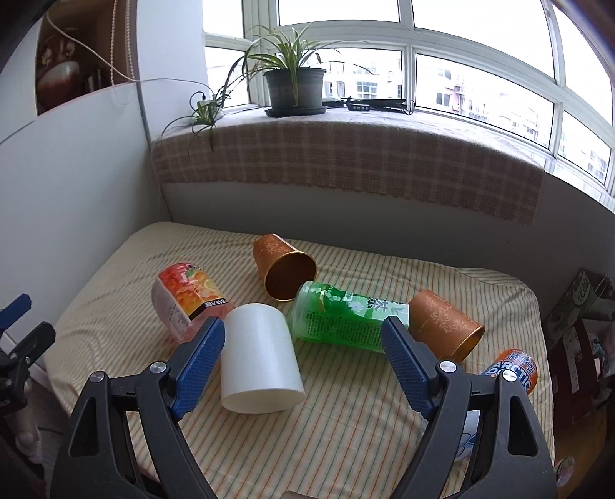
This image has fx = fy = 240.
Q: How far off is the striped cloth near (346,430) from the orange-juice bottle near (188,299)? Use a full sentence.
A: The distance of the orange-juice bottle near (188,299) from the striped cloth near (346,430) is about 203 millimeters.
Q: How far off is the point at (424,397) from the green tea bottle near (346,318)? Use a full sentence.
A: The distance of the green tea bottle near (346,318) from the point at (424,397) is about 160 millimeters.
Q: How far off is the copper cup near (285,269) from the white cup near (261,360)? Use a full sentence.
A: The distance of the white cup near (261,360) from the copper cup near (285,269) is about 160 millimeters.
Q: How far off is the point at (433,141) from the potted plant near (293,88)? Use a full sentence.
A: The distance of the potted plant near (293,88) from the point at (433,141) is about 295 millimeters.
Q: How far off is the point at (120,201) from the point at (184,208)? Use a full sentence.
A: The distance of the point at (184,208) from the point at (120,201) is about 195 millimeters.
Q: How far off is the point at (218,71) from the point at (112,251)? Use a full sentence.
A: The distance of the point at (112,251) from the point at (218,71) is about 828 millimeters.
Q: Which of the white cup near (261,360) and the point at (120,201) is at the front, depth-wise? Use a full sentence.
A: The white cup near (261,360) and the point at (120,201) differ in depth, and the closer of them is the white cup near (261,360).
